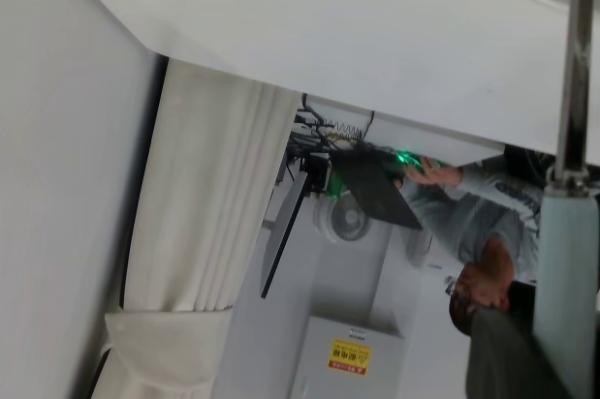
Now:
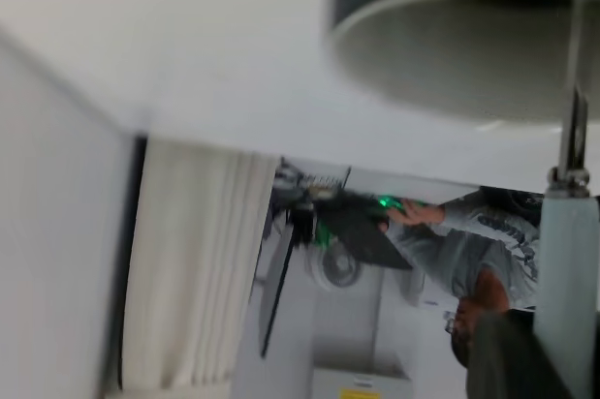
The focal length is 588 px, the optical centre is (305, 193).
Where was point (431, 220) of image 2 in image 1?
[447, 182]
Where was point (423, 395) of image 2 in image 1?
[415, 353]
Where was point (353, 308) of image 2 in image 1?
[356, 262]
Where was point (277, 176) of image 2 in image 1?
[296, 120]
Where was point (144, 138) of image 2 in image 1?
[166, 61]
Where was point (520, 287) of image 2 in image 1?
[527, 259]
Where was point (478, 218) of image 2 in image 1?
[495, 184]
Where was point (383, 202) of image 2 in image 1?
[401, 158]
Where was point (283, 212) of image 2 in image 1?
[298, 159]
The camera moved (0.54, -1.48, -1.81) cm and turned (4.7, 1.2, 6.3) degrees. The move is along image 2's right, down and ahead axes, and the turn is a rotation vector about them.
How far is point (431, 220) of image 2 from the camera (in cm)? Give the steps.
Match in image 1: (447, 182)
Lens distortion: small
With the camera's turn undone = (447, 182) rotated by (-4.7, -1.2, -6.3) degrees = (435, 215)
Parallax in y = 215 - 220 = -5 px, too small to triangulate
Estimated depth ≈ 160.4 cm
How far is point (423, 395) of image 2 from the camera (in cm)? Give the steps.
Match in image 1: (415, 353)
Lens distortion: small
With the camera's turn undone = (415, 353) rotated by (-4.7, -1.2, -6.3) degrees = (425, 392)
Parallax in y = 392 - 395 = -3 px, too small to triangulate
Estimated depth ≈ 306.4 cm
